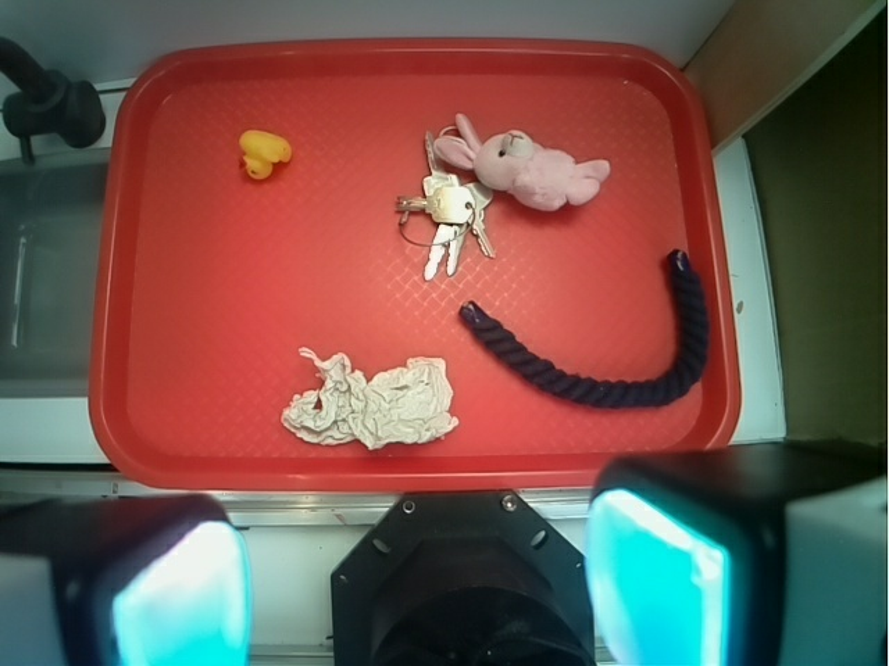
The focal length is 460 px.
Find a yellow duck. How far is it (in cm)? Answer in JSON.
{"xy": [263, 150], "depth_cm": 29.2}
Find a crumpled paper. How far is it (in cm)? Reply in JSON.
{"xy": [372, 405], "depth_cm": 26.0}
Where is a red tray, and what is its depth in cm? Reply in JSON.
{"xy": [182, 360], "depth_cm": 28.7}
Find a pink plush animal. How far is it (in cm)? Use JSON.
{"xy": [528, 171], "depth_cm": 27.2}
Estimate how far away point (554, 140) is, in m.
0.310
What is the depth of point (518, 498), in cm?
26.0
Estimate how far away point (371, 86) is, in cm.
31.5
